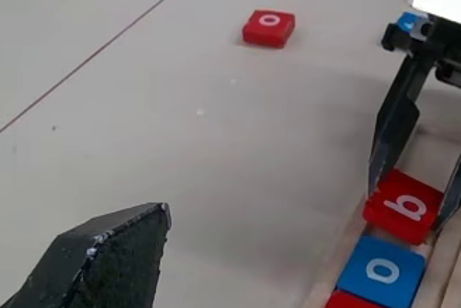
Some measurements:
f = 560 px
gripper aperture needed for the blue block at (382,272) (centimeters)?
The real width of the blue block at (382,272) is roughly 3.0 centimeters.
